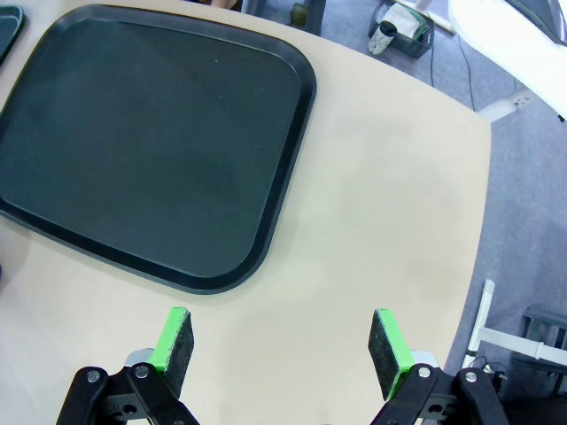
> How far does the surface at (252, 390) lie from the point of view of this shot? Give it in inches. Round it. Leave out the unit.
11
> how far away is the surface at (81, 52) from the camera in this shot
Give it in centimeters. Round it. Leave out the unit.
28
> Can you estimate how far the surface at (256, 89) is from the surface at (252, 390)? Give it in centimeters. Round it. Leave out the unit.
30
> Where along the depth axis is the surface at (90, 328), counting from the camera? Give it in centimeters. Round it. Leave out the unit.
26
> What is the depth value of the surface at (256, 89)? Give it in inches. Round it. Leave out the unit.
12
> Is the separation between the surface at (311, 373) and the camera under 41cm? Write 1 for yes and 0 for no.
1
